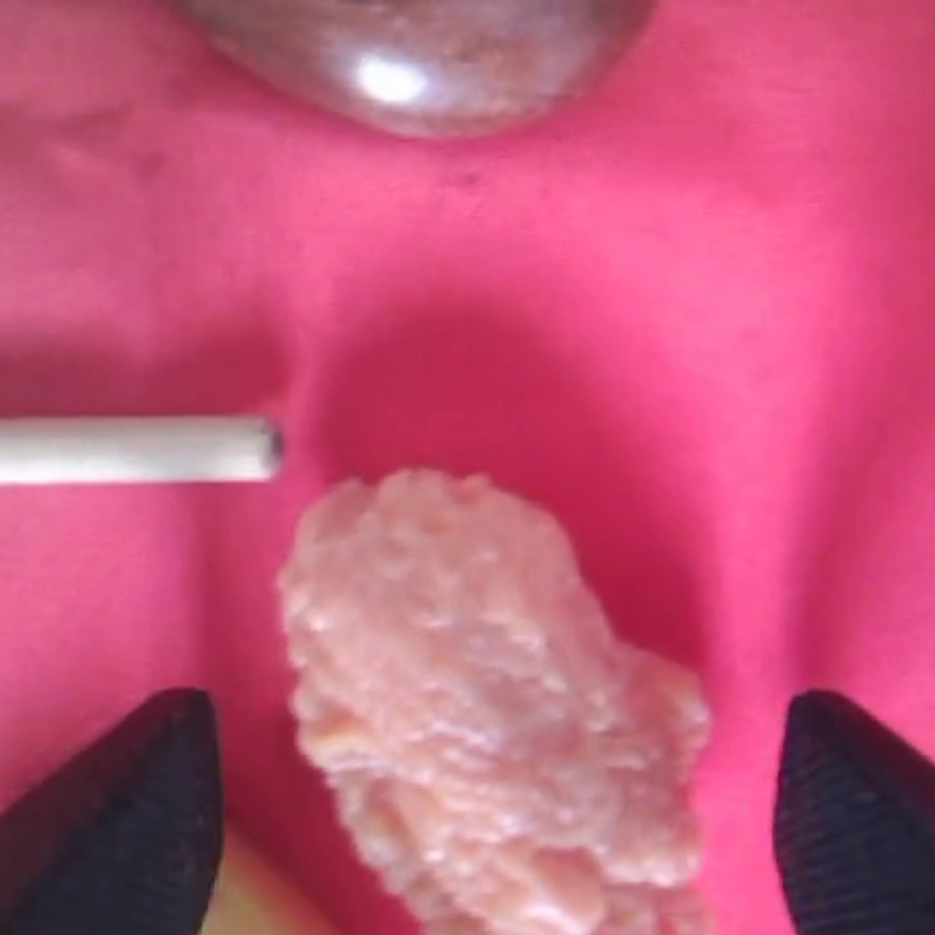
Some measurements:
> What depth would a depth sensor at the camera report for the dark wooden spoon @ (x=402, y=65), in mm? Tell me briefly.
Around 101mm.
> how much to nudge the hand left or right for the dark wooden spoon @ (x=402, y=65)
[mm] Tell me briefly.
For the dark wooden spoon @ (x=402, y=65): 10mm to the left.
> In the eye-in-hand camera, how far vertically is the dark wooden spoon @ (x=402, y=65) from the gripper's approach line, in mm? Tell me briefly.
Looks like 74mm up.
